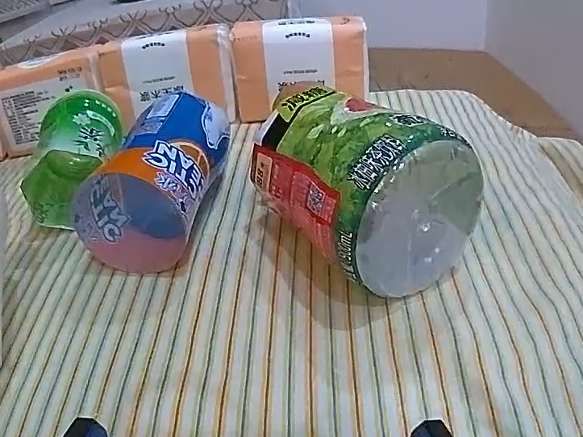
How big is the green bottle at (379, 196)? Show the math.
True size: about 11.8 cm
Edge pixels: (256, 144), (468, 235)
Apparent size = sqrt((468 - 256)^2 + (235 - 144)^2) = 231 px
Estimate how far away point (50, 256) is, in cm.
29.8
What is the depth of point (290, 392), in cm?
20.8
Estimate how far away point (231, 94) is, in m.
0.402
